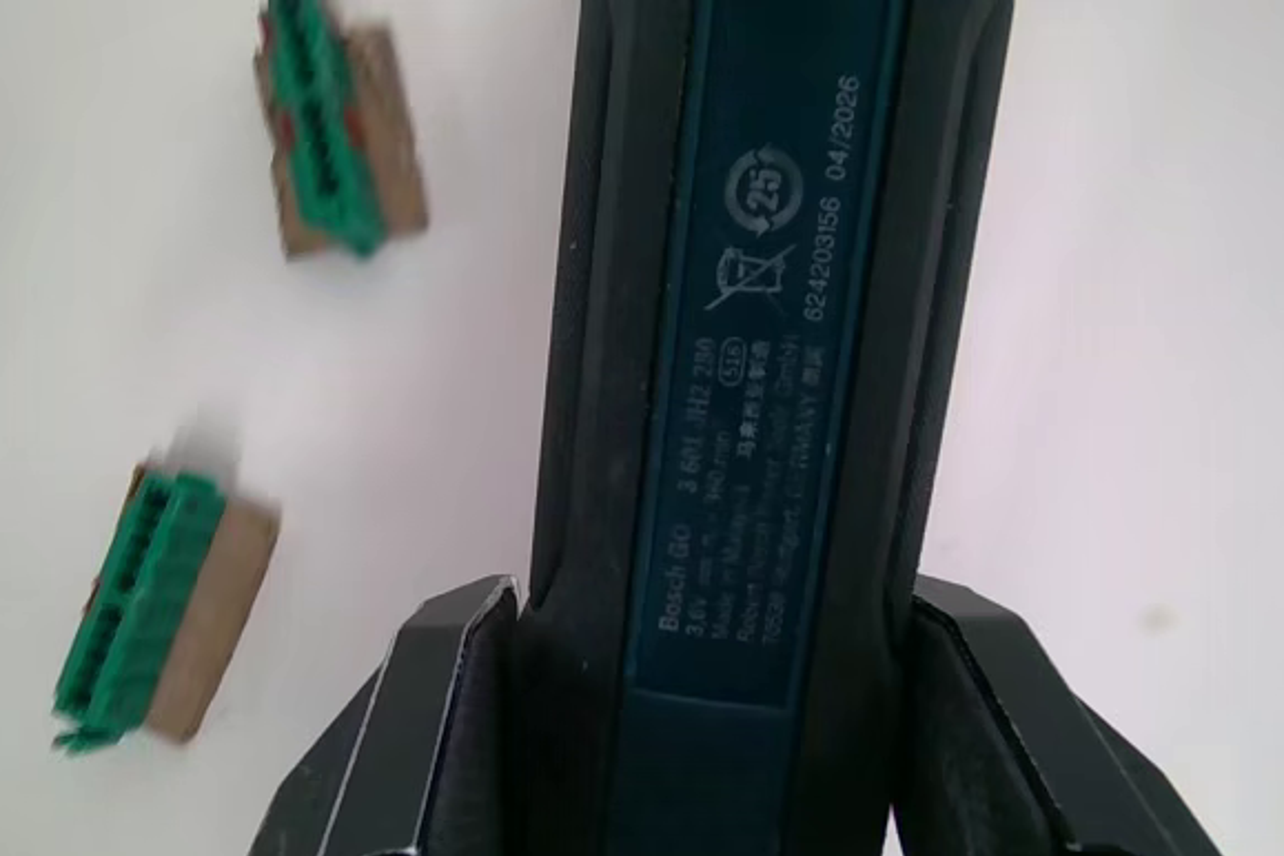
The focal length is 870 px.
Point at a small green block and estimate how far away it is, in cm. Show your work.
Position in the image: (167, 526)
Opposite edges: (82, 748), (188, 472)
Size in pixels = sqrt((188 - 82)**2 + (748 - 472)**2) = 296 px
Physical size ~ 5.4 cm
Distance from the camera = focal length * physical size / size in pixels = 870 * 5.4 / 296 = 15.9 cm
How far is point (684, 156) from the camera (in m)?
0.067
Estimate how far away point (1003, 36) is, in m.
0.071
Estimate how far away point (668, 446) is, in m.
0.070
